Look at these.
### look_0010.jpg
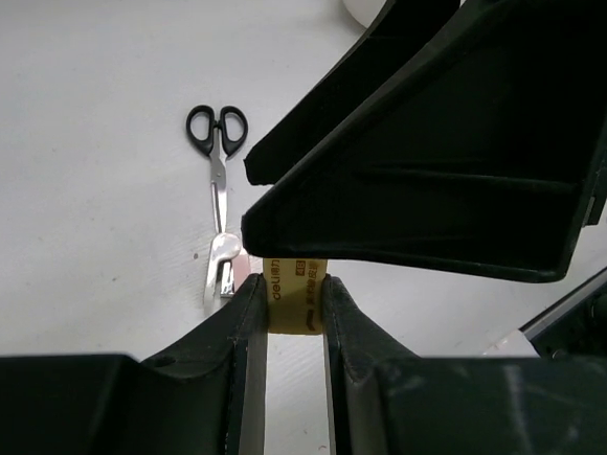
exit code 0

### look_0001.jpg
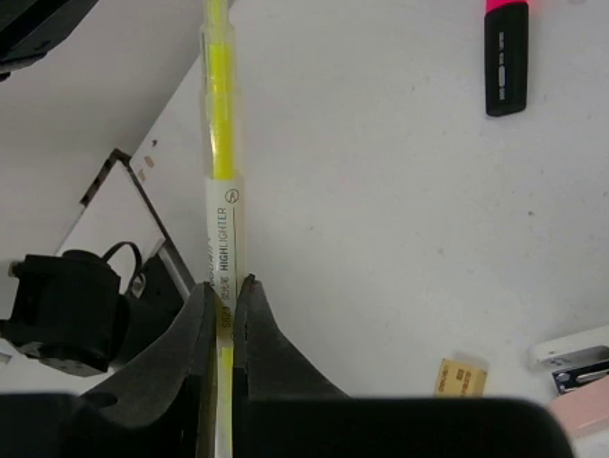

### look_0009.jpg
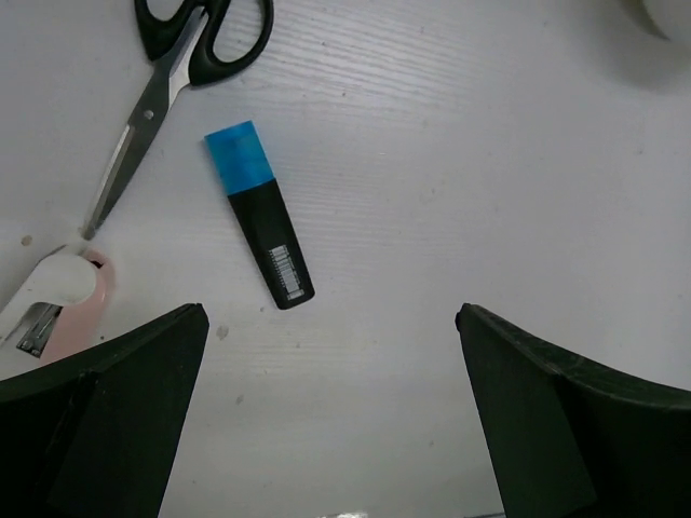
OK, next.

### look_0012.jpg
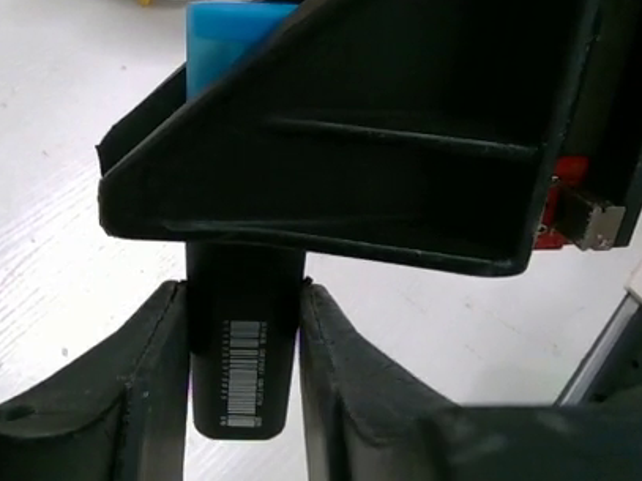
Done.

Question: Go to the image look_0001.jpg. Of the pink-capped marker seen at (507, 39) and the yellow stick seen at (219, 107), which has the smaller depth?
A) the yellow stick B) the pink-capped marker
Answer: A)

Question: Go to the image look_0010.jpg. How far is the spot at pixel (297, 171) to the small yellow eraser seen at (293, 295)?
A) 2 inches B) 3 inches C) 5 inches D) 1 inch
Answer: A)

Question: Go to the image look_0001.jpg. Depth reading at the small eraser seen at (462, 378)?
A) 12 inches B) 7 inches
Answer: A)

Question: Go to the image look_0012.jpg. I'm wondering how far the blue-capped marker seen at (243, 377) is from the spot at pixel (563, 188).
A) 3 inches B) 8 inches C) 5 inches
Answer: A)

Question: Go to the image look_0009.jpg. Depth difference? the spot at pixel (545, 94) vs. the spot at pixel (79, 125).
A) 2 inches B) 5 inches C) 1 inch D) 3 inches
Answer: D)

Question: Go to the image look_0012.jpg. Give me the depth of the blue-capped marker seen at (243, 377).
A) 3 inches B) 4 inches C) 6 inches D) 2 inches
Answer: C)

